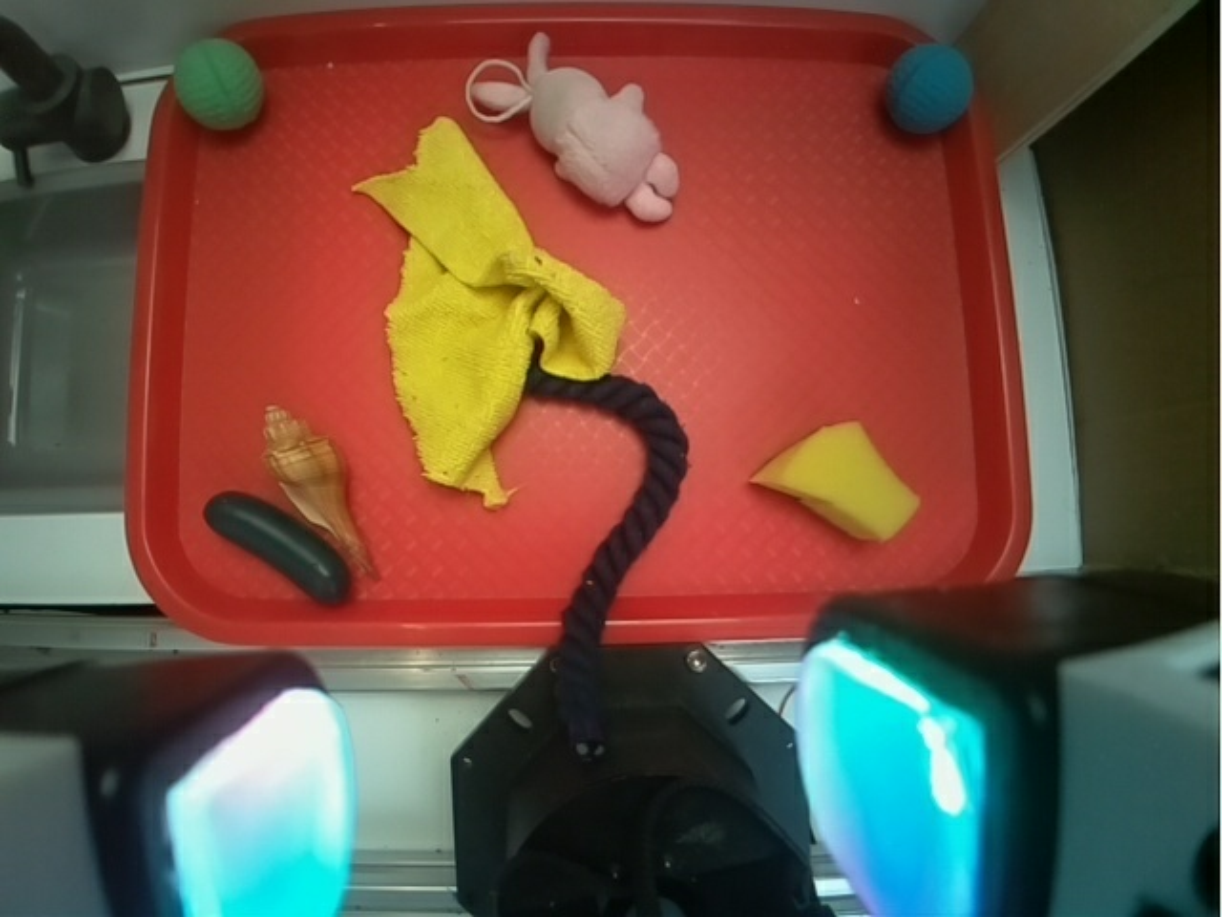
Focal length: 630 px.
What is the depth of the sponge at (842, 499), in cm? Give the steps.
Real size ≈ 5.6 cm
Edge pixels: (797, 443), (876, 541)
Size in the image = √((876 − 797)² + (541 − 443)²) = 126 px
Distance from the camera = focal length × real size ÷ size in the image = 630 × 5.6 ÷ 126 = 28.0 cm
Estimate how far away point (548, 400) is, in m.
0.28
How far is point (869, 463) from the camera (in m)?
0.27
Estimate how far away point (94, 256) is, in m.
0.29
